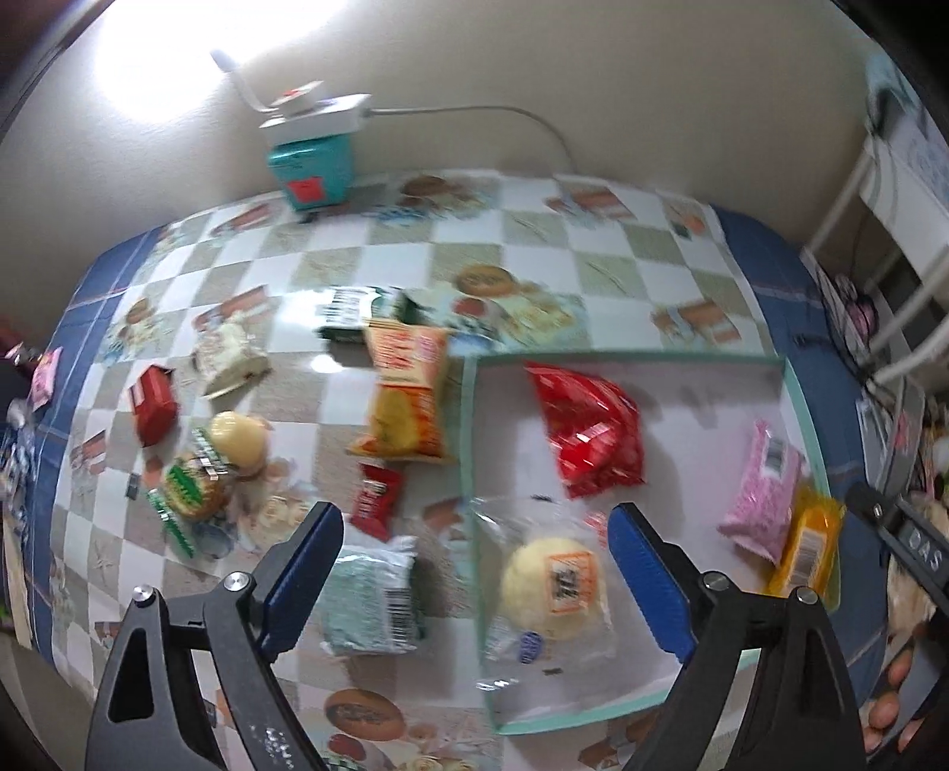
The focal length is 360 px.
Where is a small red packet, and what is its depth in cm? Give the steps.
Pixel: (375, 500)
Opposite edges: (355, 498), (396, 506)
Apparent size = √((396 - 355)² + (506 - 498)²) = 42 px
Physical size ≈ 2.6 cm
Distance = focal length · physical size / apparent size = 360 · 2.6 / 42 = 22.3 cm
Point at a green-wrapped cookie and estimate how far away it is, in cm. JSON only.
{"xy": [193, 490], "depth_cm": 19.6}
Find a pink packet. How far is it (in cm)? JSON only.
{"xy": [763, 496], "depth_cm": 18.3}
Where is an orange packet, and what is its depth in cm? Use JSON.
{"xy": [407, 395], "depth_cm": 21.0}
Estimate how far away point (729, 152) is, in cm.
30.3
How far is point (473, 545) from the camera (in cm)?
18.8
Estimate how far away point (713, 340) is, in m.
0.28
